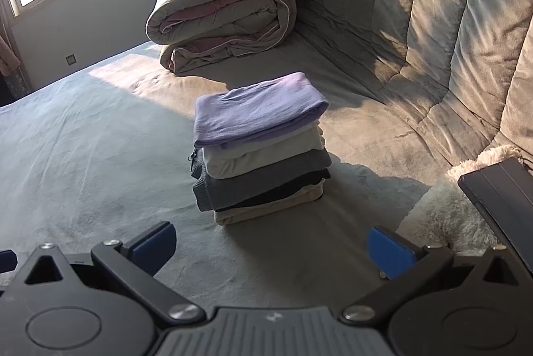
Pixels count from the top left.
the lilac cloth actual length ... 17.4 cm
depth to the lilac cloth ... 39.9 cm
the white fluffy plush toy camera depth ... 34.3 cm
